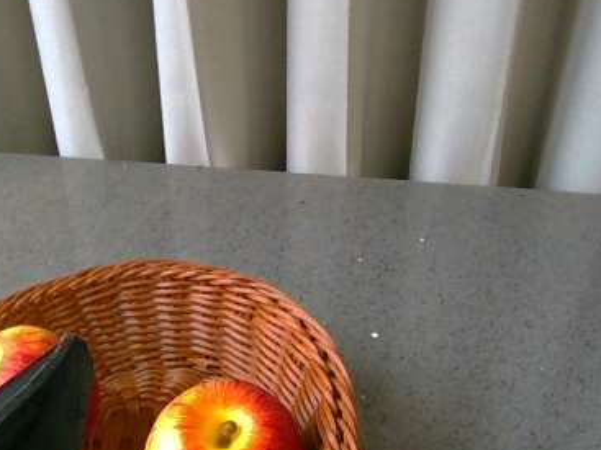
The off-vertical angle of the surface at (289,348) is 18 degrees.
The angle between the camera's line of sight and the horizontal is 32 degrees.
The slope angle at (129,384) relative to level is 2 degrees.
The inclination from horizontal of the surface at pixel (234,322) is 73 degrees.
